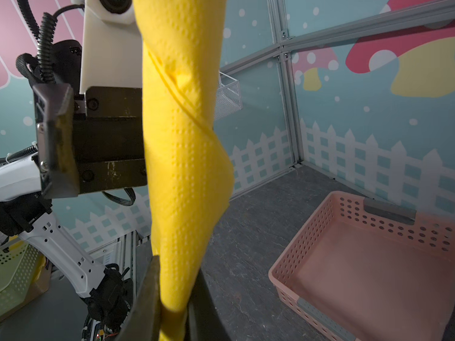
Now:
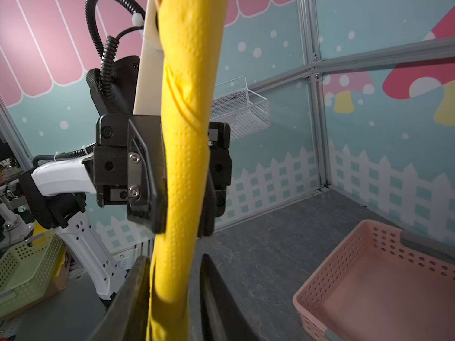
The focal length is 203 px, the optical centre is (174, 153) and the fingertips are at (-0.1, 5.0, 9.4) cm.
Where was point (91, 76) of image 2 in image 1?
[20, 62]
